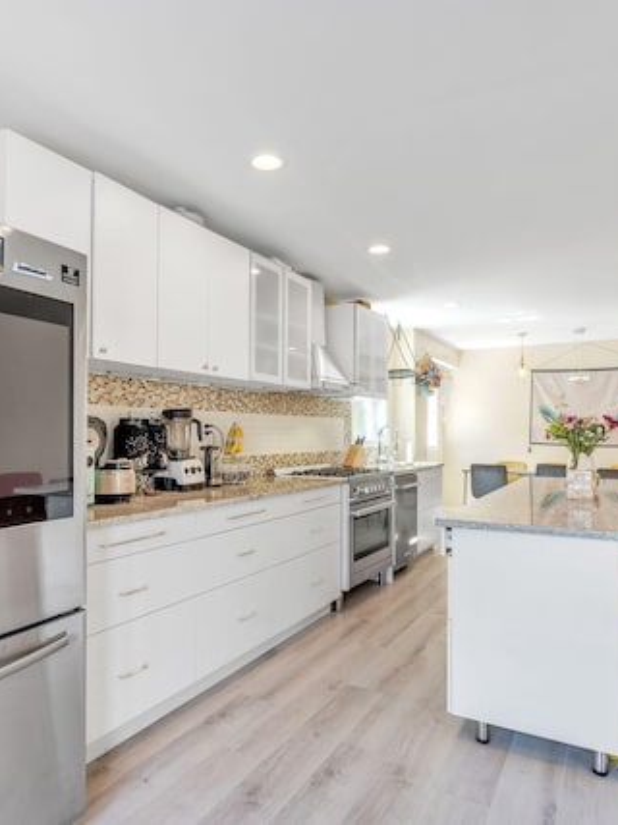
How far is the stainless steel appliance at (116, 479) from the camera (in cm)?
254.9
